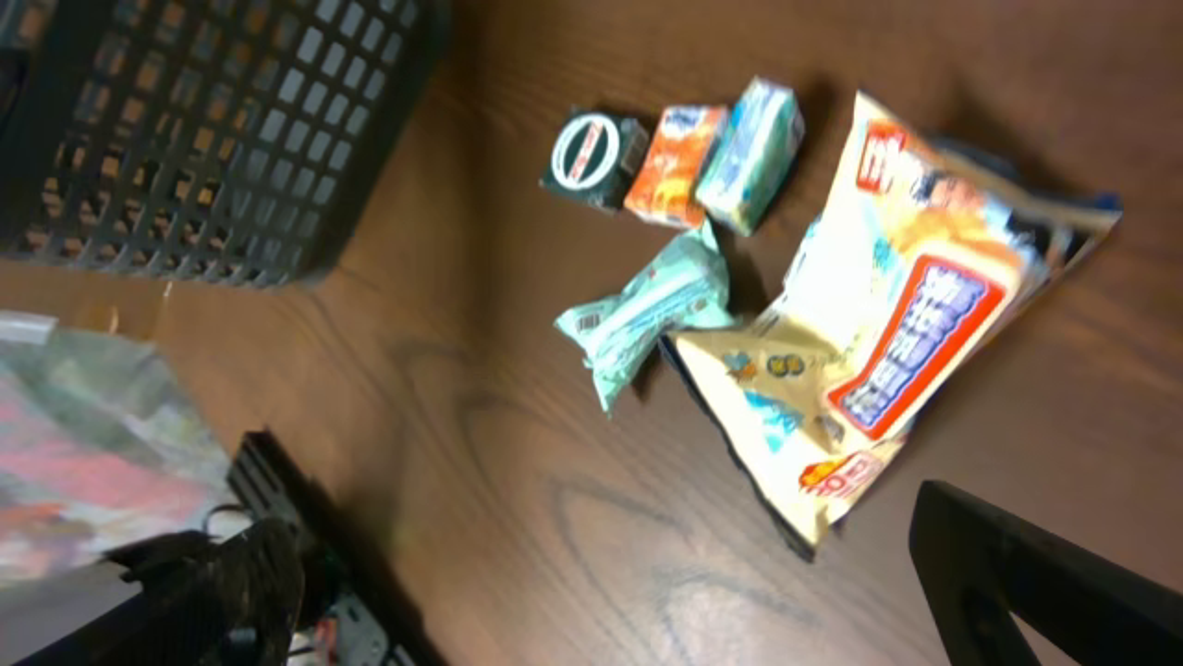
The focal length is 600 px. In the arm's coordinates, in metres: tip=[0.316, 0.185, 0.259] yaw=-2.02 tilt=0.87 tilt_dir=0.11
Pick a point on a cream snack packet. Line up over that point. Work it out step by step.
Cream snack packet: pixel (934, 246)
Going straight down, the gripper lands at: (857, 516)
Gap right in the picture ≈ 0.053 m
Gap up in the picture ≈ 0.116 m
Picture right, in the arm's axes = (cos(yaw), sin(yaw)) = (cos(-2.02), sin(-2.02)) = (-0.434, -0.901)
Picture up, in the arm's axes = (-sin(yaw), cos(yaw)) = (0.901, -0.434)
Move = gap right · picture right + gap up · picture up = 0.053 · (-0.434, -0.901) + 0.116 · (0.901, -0.434) = (0.082, -0.098) m
New position = tip + move = (0.316, 0.185) + (0.082, -0.098) = (0.398, 0.087) m
Distance to move = √(0.082² + (-0.098)²) = 0.128 m
Lined up to begin with (within 0.02 m)? 0.128 ≥ 0.02, so no
